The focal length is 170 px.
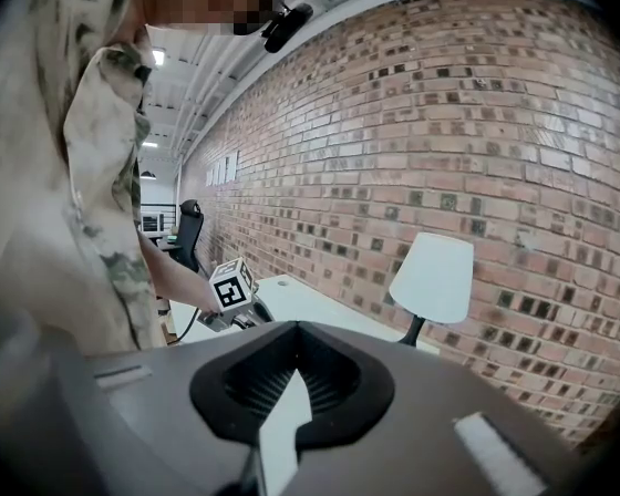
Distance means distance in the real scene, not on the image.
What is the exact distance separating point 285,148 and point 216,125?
1.932 metres

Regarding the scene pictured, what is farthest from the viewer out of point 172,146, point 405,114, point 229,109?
point 172,146

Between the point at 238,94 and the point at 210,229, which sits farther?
the point at 210,229

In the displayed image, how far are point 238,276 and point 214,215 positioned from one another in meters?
1.931

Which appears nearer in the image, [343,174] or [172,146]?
[343,174]

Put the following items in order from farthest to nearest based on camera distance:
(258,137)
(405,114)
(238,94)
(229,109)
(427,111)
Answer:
(229,109) > (238,94) > (258,137) > (405,114) > (427,111)

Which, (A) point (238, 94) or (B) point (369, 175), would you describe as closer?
(B) point (369, 175)

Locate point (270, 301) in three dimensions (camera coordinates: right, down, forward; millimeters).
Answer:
(-159, 221, 658)

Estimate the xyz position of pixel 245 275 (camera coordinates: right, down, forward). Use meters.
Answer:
(-0.126, 0.054, 0.312)

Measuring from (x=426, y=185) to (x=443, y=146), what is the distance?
0.140 meters

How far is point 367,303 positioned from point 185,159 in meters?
4.979

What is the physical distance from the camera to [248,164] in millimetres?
1190

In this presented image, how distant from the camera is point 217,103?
190.4 cm

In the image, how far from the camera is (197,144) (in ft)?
8.993

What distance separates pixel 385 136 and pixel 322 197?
36.0 centimetres

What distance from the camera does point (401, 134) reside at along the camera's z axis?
0.483 meters

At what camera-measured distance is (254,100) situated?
3.711 ft

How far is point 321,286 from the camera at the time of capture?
78.2 cm

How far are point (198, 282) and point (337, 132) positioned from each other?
30.44 inches

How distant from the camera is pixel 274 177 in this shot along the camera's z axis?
3.197 ft

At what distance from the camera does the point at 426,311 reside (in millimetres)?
320

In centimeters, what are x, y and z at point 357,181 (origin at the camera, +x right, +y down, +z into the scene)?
(18.8, -26.2, 62.2)

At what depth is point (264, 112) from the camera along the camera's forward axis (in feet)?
3.367
